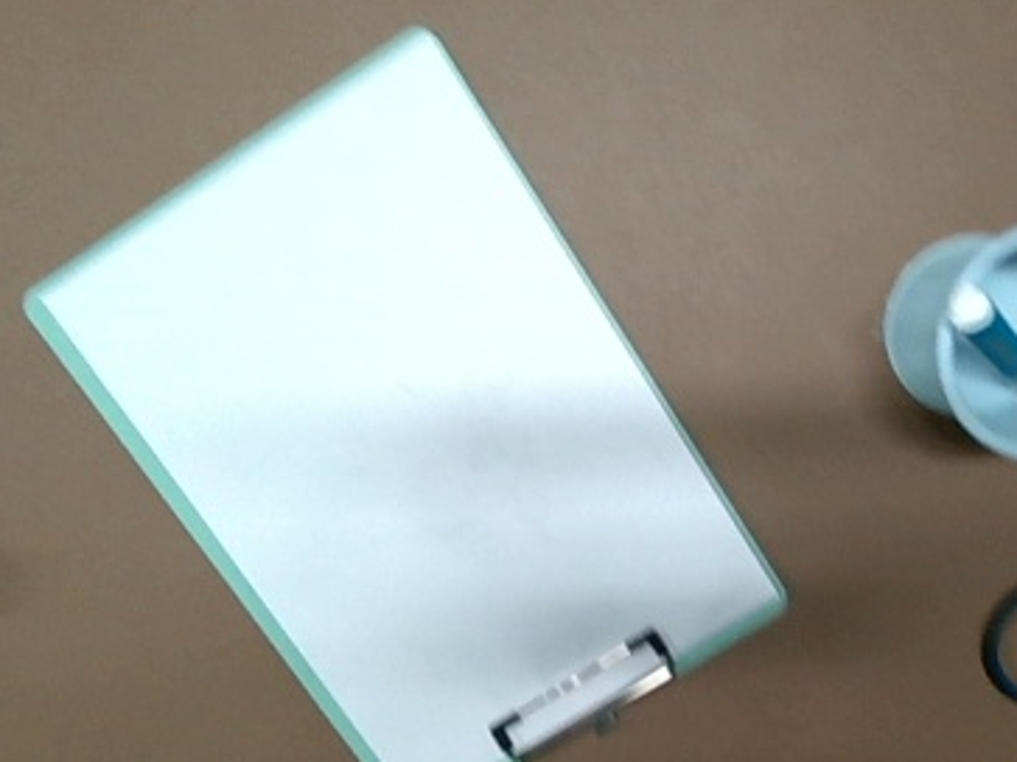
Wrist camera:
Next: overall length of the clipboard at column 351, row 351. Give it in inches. That's around 12.2 in.
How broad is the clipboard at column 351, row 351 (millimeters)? Something like 220 mm.
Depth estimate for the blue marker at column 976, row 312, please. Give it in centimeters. Roughly 38.4 cm from the viewpoint.
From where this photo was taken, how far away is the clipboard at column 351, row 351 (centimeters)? About 49.2 cm.
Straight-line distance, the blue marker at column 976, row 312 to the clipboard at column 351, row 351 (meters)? roughly 0.276 m
